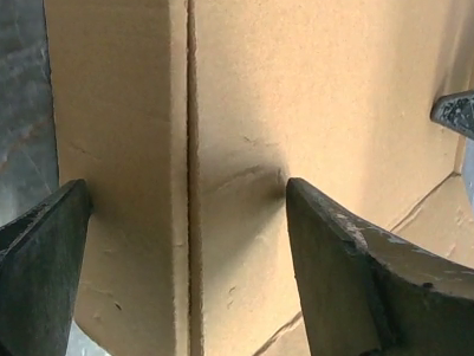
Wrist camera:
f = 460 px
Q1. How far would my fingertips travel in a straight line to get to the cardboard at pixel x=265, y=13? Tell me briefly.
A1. Distance from the claw tips to the cardboard at pixel x=265, y=13 is estimated at 61mm.

